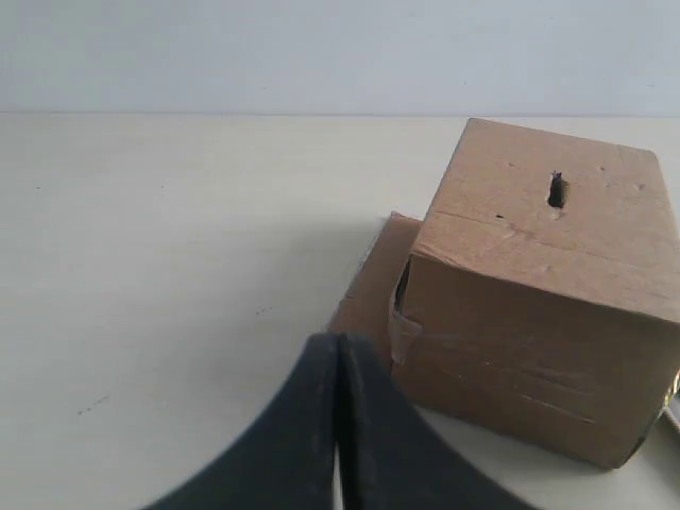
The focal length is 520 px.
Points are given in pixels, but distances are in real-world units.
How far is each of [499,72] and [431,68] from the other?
0.088 meters

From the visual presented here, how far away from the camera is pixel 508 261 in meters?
0.252

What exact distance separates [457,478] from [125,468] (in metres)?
0.262

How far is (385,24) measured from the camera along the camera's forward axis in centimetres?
61.2

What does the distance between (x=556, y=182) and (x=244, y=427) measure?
0.237 metres

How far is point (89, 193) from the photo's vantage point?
0.495 meters

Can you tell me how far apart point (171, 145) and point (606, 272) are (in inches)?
18.66

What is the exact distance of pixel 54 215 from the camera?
0.465 m

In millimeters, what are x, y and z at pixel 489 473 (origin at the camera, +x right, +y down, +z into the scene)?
(81, 129, 282)

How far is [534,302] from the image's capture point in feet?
0.793

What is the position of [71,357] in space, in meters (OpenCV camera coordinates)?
(-0.169, 0.080, 0.334)

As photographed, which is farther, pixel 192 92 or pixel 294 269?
pixel 192 92

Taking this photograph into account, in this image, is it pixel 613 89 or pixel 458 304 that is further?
pixel 613 89

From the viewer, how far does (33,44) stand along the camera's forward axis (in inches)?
23.44

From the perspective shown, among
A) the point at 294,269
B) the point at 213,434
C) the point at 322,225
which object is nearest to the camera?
the point at 213,434

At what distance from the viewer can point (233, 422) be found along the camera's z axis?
0.300 metres

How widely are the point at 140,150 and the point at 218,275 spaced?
0.789 ft

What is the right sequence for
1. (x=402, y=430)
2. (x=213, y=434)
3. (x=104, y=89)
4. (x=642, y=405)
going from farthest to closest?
(x=104, y=89) > (x=213, y=434) > (x=642, y=405) > (x=402, y=430)

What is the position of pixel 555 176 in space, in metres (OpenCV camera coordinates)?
(0.136, -0.034, 0.330)

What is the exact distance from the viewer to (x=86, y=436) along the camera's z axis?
29.0cm

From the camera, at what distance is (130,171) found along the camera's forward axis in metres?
0.534

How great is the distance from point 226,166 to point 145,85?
0.178 m

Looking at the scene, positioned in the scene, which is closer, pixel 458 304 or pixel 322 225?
pixel 458 304
